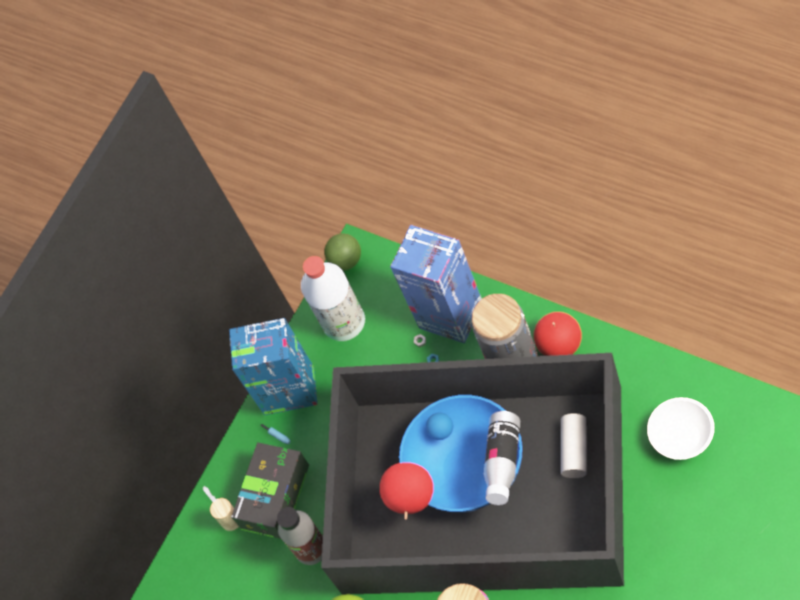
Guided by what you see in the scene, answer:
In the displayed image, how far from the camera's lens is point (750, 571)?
2617mm

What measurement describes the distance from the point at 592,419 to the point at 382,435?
309 mm

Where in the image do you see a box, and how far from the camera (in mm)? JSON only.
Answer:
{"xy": [269, 488], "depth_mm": 2763}

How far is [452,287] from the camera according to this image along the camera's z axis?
107.89 inches

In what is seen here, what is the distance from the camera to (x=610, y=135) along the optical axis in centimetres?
381.4

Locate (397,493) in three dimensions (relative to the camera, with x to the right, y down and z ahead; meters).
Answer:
(-0.003, 0.265, 2.635)

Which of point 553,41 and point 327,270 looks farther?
point 553,41

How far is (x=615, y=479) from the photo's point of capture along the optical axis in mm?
2613

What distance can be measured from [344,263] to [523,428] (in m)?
0.384

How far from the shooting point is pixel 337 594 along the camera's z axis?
2.728 metres

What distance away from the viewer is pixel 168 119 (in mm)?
2951

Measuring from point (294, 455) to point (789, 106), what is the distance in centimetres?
147.0

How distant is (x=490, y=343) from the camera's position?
2702mm

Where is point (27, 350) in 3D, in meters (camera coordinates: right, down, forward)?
(-0.548, 0.074, 2.826)

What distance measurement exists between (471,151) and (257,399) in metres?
1.184

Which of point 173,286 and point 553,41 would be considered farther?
point 553,41

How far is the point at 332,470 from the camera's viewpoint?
2682 mm

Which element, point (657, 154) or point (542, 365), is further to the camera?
point (657, 154)
